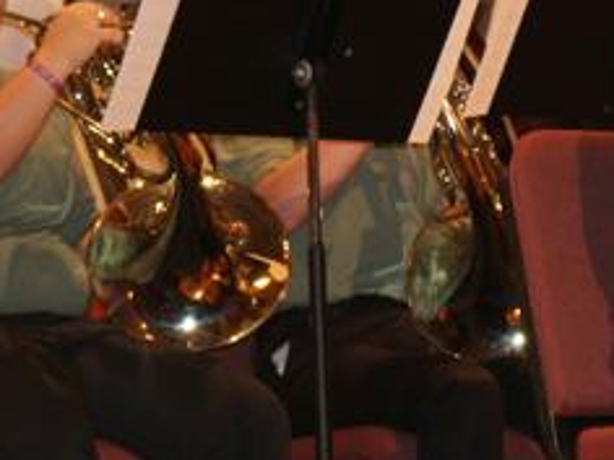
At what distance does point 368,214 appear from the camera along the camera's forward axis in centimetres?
881

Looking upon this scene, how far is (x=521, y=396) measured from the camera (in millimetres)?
8510

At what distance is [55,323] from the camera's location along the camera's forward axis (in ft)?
25.8

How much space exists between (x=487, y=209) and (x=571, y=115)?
0.42 meters

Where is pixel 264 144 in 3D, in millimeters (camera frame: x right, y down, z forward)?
(-66, -131, 9011)

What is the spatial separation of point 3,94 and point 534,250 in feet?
2.34

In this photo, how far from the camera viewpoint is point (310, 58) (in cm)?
715

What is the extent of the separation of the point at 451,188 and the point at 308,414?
40cm

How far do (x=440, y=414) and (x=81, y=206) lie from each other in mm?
604

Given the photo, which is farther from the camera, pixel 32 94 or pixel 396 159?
pixel 396 159

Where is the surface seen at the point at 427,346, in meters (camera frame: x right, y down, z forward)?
(0.17, 0.17, 8.40)

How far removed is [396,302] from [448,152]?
36 cm

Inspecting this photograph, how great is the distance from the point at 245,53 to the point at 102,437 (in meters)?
0.82

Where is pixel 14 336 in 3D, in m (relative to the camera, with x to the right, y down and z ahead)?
(-0.38, 0.14, 7.71)

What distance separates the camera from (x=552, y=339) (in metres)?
7.33

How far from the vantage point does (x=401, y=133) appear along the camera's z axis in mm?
7421

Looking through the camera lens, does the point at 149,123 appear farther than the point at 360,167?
No

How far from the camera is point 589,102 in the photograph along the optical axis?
28.3ft

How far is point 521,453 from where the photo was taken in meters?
8.44

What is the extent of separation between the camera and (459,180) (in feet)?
27.6
